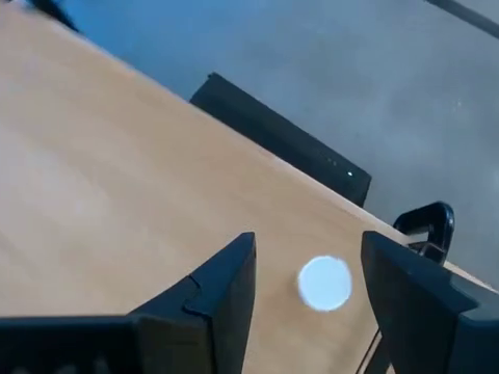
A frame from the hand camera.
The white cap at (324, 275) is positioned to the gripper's right.
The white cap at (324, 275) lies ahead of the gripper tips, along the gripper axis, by 4.7 cm.
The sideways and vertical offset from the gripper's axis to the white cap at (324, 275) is 1.1 cm right and 4.5 cm down.
